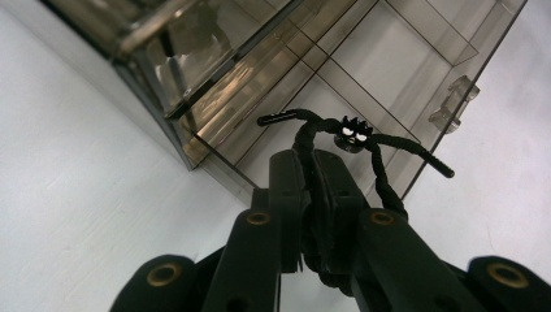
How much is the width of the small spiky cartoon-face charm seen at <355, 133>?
1.0 cm.
